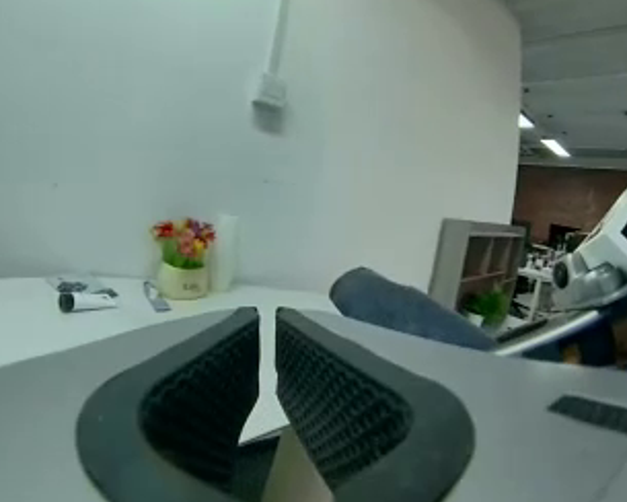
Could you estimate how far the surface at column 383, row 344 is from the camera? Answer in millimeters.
About 99 mm
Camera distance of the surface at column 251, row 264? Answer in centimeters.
About 95.4 cm
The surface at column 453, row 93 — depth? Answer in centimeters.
About 134.8 cm
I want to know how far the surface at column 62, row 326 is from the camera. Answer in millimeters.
About 484 mm
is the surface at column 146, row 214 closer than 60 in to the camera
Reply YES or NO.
YES
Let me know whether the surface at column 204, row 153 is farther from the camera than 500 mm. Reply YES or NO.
YES
